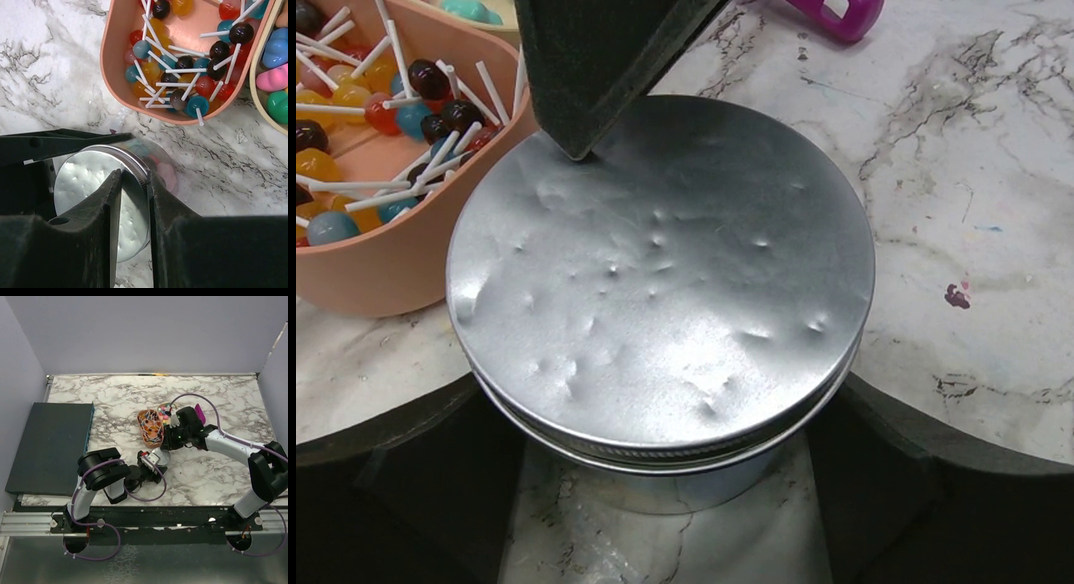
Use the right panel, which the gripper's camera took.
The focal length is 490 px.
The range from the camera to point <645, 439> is 76 mm.
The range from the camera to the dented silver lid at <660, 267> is 92 mm.
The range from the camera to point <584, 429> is 77 mm.
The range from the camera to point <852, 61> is 235 mm.
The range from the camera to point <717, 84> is 225 mm.
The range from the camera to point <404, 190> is 165 mm.
